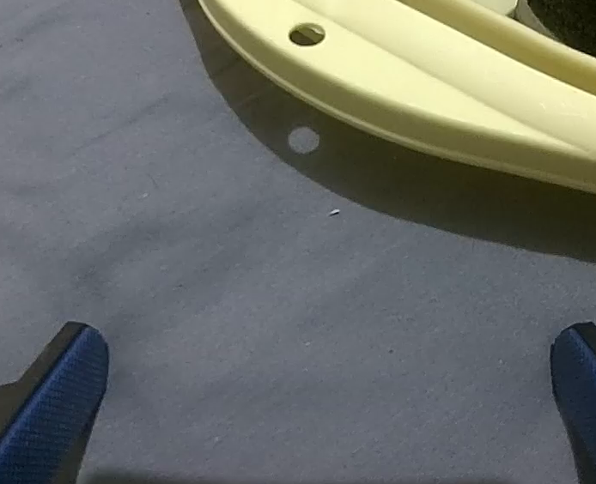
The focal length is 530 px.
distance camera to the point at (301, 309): 12 cm
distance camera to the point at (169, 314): 12 cm
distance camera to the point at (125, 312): 12 cm
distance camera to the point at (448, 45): 10 cm
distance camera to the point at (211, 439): 11 cm
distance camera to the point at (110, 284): 12 cm
